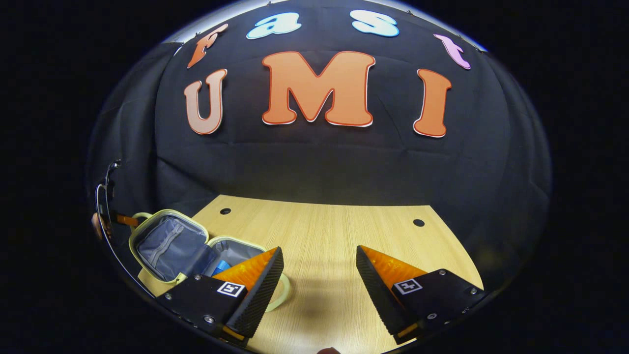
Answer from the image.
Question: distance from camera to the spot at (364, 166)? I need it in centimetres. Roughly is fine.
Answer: ~53 centimetres.

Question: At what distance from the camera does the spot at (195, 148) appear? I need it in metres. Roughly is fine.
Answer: ~0.54 metres.

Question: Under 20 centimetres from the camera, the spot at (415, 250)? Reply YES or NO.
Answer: NO.

